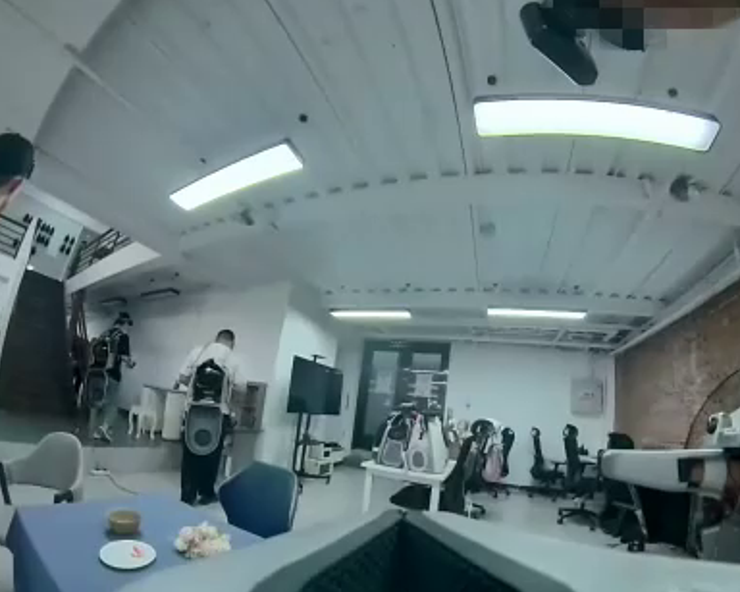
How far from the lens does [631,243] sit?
2158 mm

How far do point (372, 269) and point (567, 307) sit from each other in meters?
2.526

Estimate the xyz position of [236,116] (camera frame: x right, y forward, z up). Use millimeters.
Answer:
(-900, 1854, 1242)

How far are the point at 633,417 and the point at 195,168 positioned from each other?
19.337 feet

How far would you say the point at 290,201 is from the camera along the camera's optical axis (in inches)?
105.24

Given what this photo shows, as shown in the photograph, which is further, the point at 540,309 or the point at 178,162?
the point at 540,309

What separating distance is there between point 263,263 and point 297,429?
87.31 inches

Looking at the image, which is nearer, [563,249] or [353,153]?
[353,153]

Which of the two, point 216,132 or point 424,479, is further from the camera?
point 216,132

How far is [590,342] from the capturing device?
4.031 meters

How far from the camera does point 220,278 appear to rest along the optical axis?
4.271m

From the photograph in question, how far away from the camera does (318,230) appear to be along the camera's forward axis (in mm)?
3046

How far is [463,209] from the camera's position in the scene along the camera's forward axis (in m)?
2.424

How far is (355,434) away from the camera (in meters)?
4.663

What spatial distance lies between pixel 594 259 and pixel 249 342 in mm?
4182

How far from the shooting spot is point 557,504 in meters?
2.917

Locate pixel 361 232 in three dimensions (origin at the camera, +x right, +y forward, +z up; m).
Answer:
(-0.089, 2.999, 0.642)

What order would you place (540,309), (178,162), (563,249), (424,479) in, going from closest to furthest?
(424,479) < (178,162) < (563,249) < (540,309)

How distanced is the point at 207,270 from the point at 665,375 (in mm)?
6286

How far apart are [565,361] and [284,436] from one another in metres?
4.622

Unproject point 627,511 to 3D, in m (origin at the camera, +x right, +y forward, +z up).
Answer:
(1.816, 1.208, -1.411)

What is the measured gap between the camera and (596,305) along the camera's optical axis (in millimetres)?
3130

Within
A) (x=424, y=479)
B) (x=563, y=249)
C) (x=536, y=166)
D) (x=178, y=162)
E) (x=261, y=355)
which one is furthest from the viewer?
(x=261, y=355)
